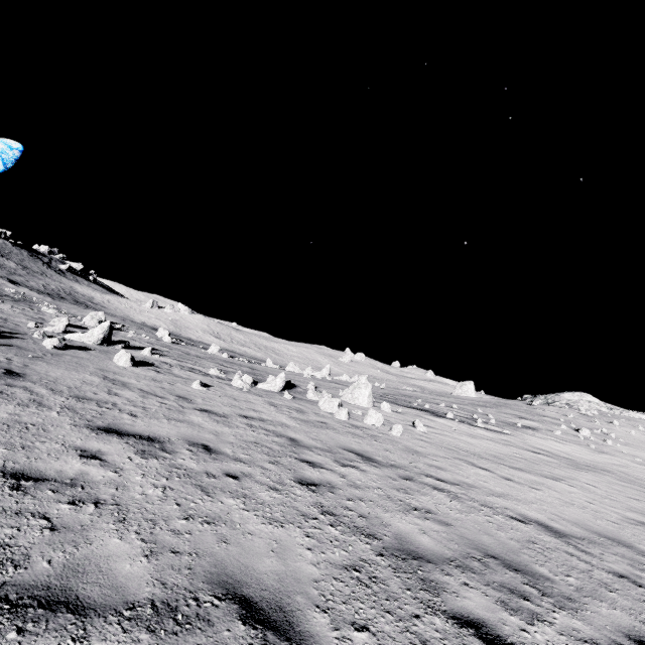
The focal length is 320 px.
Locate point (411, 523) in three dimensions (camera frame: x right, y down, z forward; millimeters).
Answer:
(1525, 3439, 5516)

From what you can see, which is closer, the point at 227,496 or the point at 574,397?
the point at 227,496

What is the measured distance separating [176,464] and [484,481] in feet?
26.0

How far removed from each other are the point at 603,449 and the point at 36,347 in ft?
95.2

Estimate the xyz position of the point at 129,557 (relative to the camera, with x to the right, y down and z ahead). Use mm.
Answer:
(-1945, 2371, 3250)

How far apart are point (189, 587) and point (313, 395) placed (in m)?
12.1

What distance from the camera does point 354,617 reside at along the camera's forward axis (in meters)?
3.24

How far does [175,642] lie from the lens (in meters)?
2.53

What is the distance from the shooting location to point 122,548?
335cm

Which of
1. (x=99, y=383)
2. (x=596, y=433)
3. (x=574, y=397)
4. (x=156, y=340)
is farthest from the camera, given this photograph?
(x=574, y=397)

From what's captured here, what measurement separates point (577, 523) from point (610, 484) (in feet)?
22.7

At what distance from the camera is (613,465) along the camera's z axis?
52.2 feet

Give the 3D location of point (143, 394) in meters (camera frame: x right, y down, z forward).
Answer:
(-5.23, 2.11, 9.43)

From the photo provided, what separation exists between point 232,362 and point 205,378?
455 inches

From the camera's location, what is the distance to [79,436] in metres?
5.64

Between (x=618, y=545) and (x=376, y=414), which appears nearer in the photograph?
(x=618, y=545)

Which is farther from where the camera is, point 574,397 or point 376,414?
point 574,397

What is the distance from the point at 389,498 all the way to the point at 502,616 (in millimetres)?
2649

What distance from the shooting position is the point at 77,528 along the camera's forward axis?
3463 millimetres

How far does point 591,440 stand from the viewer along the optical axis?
20.8 metres

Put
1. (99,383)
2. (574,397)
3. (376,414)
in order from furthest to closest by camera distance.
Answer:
1. (574,397)
2. (376,414)
3. (99,383)

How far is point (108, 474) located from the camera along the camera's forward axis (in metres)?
4.68

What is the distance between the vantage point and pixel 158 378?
12.2 m
